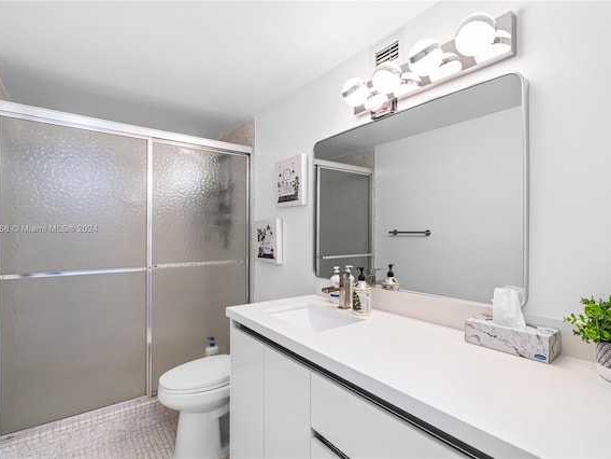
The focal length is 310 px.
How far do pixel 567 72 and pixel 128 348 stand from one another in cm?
265

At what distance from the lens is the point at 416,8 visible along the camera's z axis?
1.31 metres

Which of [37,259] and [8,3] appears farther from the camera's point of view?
[37,259]

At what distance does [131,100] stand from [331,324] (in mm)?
2114

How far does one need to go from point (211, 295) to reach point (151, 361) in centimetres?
59

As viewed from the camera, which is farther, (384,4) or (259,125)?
(259,125)

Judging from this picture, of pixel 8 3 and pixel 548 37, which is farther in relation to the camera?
pixel 8 3

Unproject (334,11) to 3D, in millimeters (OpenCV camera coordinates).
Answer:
(125, -957, 1352)

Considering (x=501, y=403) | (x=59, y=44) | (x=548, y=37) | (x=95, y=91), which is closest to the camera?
(x=501, y=403)

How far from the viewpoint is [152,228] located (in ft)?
7.17

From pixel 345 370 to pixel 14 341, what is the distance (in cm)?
201

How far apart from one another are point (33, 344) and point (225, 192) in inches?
60.5

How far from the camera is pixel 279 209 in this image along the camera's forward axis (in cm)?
226

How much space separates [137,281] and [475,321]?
205cm

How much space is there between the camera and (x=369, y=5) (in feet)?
4.30

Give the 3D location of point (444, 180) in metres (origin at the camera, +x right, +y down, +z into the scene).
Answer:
(0.58, -0.20, 1.28)

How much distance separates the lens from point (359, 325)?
125cm

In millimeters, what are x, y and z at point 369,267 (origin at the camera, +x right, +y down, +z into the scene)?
(328, 196, 1577)

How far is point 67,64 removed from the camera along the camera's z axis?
5.78 ft

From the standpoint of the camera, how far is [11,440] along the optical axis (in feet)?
5.66

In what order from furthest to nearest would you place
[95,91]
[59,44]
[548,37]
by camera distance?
[95,91] > [59,44] > [548,37]

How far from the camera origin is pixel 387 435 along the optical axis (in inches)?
29.3

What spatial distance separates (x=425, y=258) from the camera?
4.39 feet
